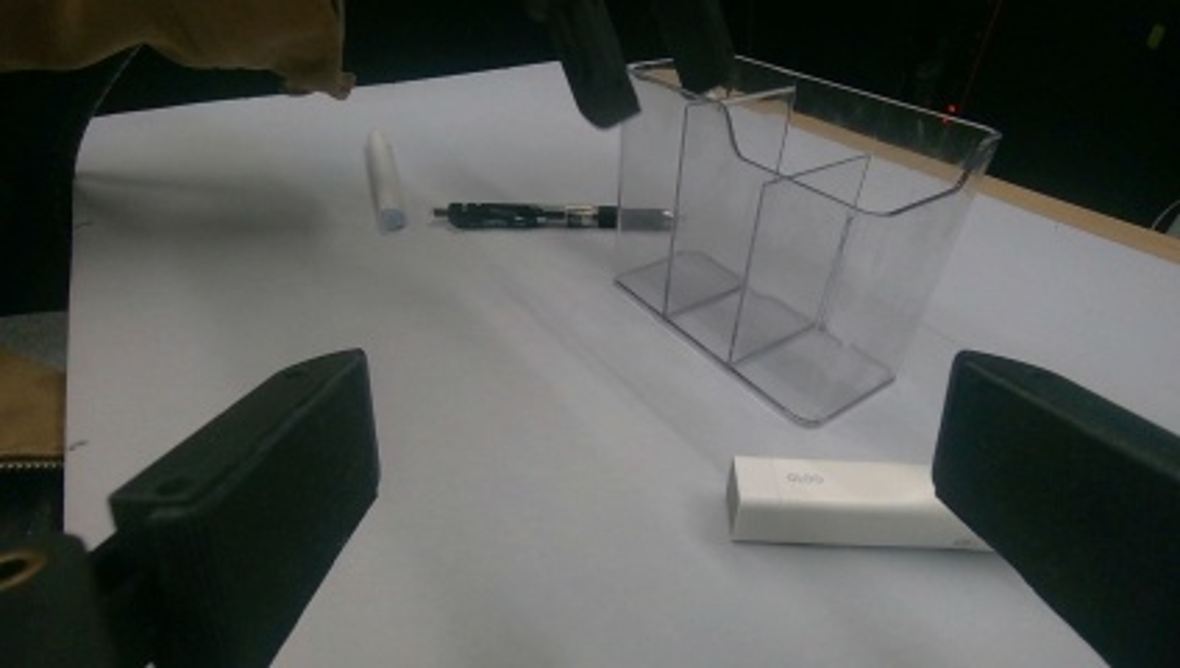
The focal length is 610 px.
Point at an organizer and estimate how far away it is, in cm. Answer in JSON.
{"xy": [822, 212], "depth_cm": 18.4}
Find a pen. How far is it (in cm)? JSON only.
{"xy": [474, 215], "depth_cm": 34.2}
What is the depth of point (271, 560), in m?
0.06
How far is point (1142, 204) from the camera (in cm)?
146.3
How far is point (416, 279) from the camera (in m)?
0.30
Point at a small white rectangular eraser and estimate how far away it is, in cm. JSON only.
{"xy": [816, 502], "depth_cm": 17.2}
